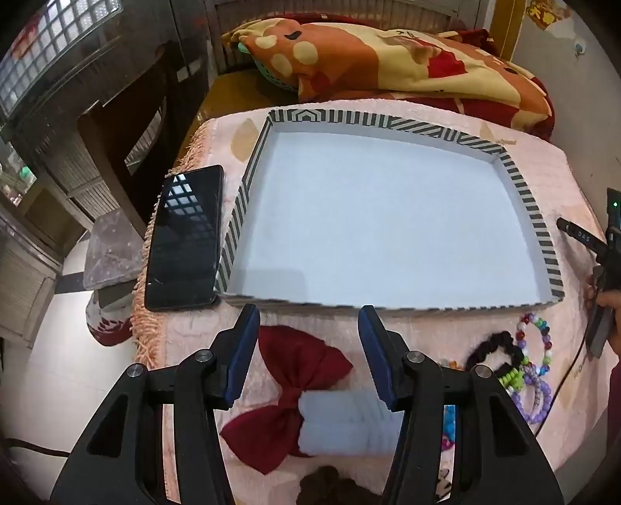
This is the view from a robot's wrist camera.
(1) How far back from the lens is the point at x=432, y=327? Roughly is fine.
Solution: 0.17 metres
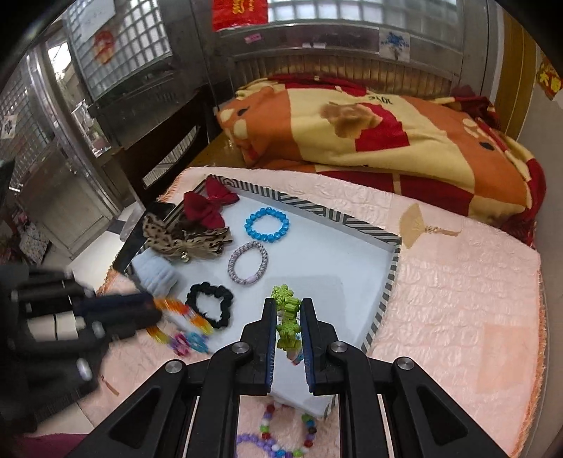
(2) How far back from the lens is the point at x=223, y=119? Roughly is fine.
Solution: 0.34 metres
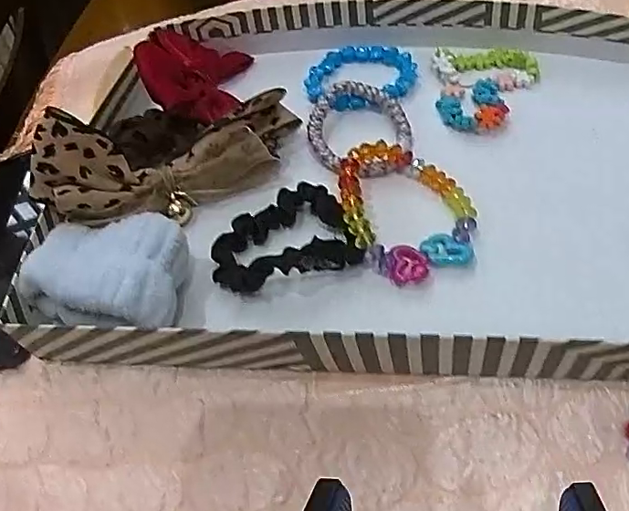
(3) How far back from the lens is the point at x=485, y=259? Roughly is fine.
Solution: 0.23 metres
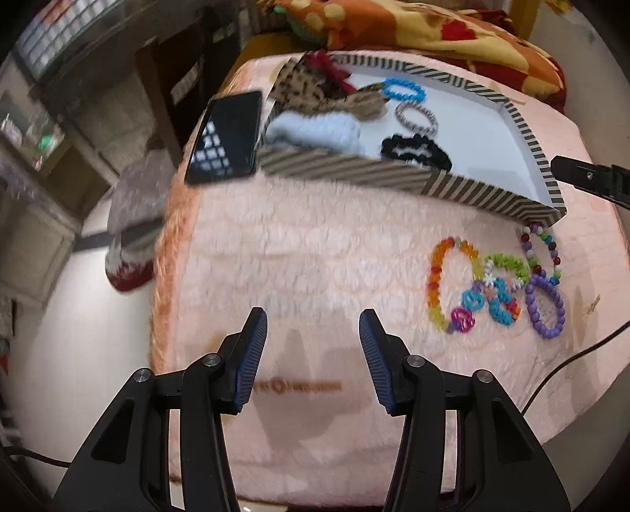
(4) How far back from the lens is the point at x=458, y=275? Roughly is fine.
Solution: 0.17 metres
